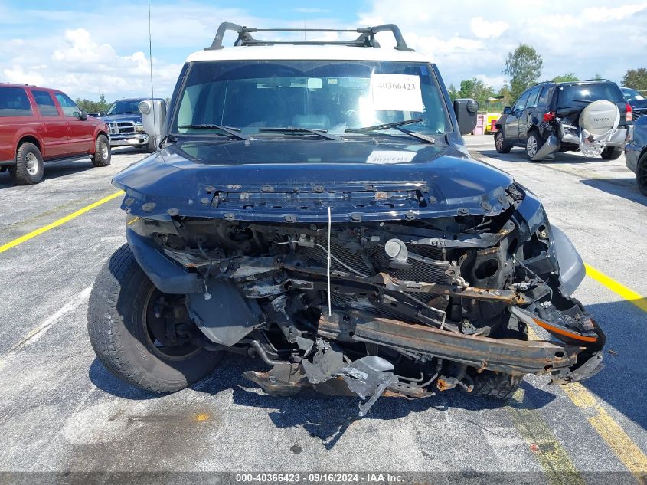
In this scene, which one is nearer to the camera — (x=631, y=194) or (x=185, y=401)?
(x=185, y=401)

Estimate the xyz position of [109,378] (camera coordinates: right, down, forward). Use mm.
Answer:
(-1408, 895, 3547)

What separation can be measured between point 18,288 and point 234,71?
10.2 ft

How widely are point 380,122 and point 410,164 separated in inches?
40.0

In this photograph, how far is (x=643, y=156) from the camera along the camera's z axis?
348 inches

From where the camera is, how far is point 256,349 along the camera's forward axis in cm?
287

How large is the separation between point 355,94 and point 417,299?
1720 millimetres

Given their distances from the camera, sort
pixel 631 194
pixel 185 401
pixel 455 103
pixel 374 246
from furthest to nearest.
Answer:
1. pixel 631 194
2. pixel 455 103
3. pixel 185 401
4. pixel 374 246

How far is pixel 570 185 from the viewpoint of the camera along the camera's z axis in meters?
10.2

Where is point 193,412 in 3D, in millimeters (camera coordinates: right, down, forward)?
(-758, 990, 3146)

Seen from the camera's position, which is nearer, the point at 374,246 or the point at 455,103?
the point at 374,246

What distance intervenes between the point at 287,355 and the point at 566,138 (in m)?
11.6

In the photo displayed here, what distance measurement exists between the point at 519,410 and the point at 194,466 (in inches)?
72.8

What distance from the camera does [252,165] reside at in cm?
267

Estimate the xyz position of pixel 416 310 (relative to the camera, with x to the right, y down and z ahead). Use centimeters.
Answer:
(46, 34, 266)

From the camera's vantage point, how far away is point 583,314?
2764 millimetres

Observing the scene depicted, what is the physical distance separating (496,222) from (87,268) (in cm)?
453

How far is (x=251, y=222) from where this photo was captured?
8.29 ft

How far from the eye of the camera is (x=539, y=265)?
9.26 ft

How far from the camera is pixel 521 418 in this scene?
3059 mm

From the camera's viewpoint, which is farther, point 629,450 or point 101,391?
point 101,391

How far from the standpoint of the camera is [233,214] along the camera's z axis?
7.73ft

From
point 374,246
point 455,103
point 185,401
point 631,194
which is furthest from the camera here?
point 631,194
